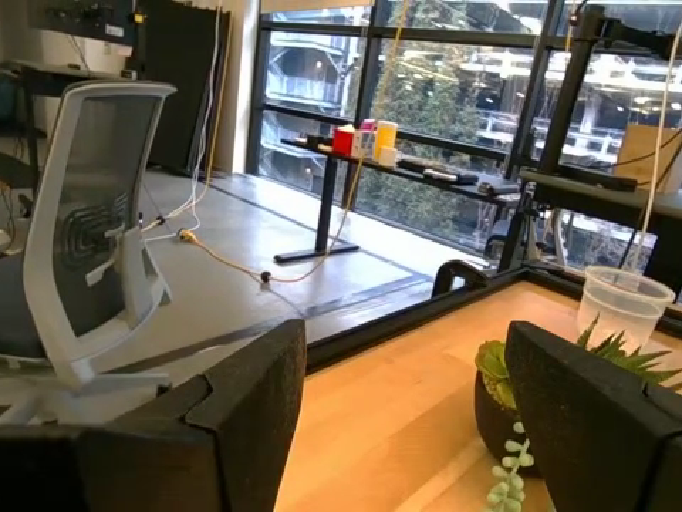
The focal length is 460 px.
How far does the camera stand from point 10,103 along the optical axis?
108.30 inches

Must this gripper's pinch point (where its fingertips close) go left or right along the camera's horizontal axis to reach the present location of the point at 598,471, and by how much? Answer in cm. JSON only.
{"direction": "right", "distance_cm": 2.3}

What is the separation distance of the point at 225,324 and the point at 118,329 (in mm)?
1061

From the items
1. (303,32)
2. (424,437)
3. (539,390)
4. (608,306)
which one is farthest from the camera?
(303,32)

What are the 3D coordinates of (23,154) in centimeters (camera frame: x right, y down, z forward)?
(-187.1, -60.0, 281.5)

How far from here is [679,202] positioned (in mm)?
975

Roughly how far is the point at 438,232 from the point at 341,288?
113.1 centimetres

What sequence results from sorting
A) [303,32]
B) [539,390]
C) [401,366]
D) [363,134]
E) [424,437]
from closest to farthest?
[539,390]
[424,437]
[401,366]
[363,134]
[303,32]

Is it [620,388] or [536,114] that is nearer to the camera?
[620,388]

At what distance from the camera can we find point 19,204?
2.73m

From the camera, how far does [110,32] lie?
266.6 centimetres

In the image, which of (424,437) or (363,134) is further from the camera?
(363,134)

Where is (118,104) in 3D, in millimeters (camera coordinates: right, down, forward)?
(-431, -295, 920)

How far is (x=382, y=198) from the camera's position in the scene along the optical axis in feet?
11.98

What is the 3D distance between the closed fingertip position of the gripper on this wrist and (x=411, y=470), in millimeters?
261

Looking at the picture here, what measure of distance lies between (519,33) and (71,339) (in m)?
2.97

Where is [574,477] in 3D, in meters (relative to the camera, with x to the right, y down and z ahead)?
(0.040, 0.038, 0.075)

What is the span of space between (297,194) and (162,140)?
3.858ft

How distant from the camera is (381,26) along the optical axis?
11.276 feet

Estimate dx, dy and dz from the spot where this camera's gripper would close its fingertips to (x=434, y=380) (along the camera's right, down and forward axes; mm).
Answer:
(76, 103, 340)

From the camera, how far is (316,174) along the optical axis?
402.6 centimetres

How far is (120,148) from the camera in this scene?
0.98 m

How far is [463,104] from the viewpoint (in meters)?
3.11

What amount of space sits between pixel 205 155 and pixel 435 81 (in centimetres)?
200.2

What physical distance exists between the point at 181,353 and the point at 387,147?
53.92 inches

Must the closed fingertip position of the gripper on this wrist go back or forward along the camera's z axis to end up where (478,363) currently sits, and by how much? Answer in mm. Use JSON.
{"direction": "forward", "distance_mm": 257}

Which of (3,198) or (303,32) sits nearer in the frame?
(3,198)
